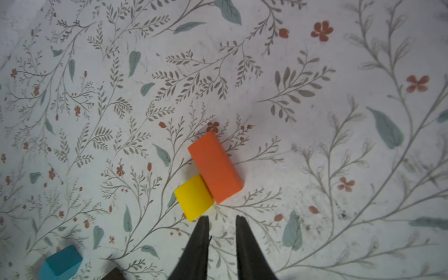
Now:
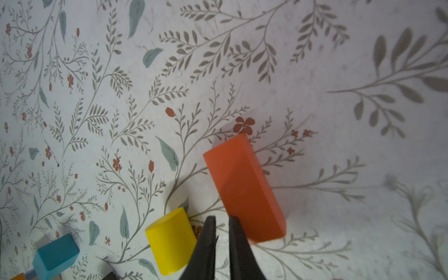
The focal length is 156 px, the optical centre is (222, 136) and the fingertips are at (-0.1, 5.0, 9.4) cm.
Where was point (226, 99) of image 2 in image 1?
[200, 112]
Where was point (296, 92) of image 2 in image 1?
[240, 103]
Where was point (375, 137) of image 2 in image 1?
[283, 124]
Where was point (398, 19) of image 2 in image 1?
[282, 62]
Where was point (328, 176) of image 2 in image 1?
[263, 150]
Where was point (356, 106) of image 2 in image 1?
[271, 108]
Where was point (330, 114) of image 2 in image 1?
[259, 114]
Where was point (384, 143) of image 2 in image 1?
[287, 126]
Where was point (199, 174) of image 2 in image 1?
[186, 165]
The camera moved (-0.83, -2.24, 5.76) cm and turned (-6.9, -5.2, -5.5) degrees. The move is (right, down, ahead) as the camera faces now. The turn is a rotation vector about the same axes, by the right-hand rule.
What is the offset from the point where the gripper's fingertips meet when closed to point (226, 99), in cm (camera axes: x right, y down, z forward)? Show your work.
Same point in image 1: (200, 112)
Lens distortion: small
With the camera's turn undone = (200, 112) rotated by (6.9, 5.2, 5.5) degrees = (217, 91)
Shift in x = 217 - 226 = -9 px, too small to triangulate
Depth by eye: about 11.0 cm
Right of the camera: about 0.3 cm
Down from the camera: about -2.4 cm
From the fingertips = (right, down, depth) - fingertips = (0.3, -2.4, 11.0) - (-0.1, 5.0, 9.4) = (0.4, -7.4, 1.6) cm
Between the fingers? no
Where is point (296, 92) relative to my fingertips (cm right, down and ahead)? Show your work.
Same point in image 1: (240, 103)
Lens distortion: small
With the camera's turn undone = (240, 103) rotated by (6.9, 5.2, 5.5) degrees = (260, 85)
Shift in x = 260 - 296 = -36 px
Pixels from centre = 260 - 222 = 38 px
Depth = (focal length * move right - pixels from centre * move ahead) / shift = (156 * (-0.83) - 38 * 5.76) / (-36) = (-129.48 - 218.88) / (-36) = -348.36 / (-36) = 9.7 cm
Right of the camera: about 4.5 cm
Down from the camera: about -2.6 cm
From the fingertips = (right, down, depth) - fingertips = (4.5, -2.6, 9.7) - (-0.1, 5.0, 9.4) = (4.6, -7.6, 0.3) cm
Between the fingers? no
